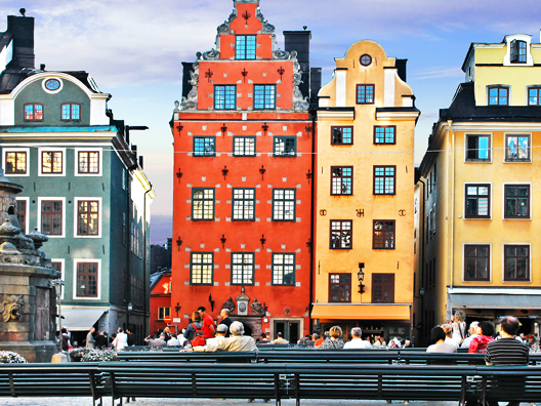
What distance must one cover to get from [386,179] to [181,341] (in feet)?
64.4

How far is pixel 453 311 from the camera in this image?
46106 millimetres

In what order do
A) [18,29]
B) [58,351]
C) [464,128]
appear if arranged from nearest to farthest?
[58,351] → [464,128] → [18,29]

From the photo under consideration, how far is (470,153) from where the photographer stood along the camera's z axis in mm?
47475

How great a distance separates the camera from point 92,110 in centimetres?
4964

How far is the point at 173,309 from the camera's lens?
156 ft

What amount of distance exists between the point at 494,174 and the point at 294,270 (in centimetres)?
1040

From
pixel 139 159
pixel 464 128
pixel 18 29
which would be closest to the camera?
pixel 464 128

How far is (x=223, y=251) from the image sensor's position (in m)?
48.1

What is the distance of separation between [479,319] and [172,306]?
14.3m

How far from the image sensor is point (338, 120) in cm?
4781

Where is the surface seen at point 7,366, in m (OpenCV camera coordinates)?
(-3.51, 2.18, 13.70)

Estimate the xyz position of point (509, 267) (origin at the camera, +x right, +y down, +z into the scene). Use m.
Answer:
(11.10, 2.97, 46.83)

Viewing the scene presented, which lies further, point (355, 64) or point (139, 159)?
point (139, 159)

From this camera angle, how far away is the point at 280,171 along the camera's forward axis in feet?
158

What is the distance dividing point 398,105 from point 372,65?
7.40ft

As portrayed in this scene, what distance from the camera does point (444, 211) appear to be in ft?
160

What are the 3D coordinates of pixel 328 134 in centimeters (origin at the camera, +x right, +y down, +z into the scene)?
(273, -321, 4774)

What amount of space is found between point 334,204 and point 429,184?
11819 millimetres

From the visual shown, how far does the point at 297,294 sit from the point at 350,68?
433 inches

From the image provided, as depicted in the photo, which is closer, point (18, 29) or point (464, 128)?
point (464, 128)

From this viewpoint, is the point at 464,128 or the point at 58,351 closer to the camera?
the point at 58,351

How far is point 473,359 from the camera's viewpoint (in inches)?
645
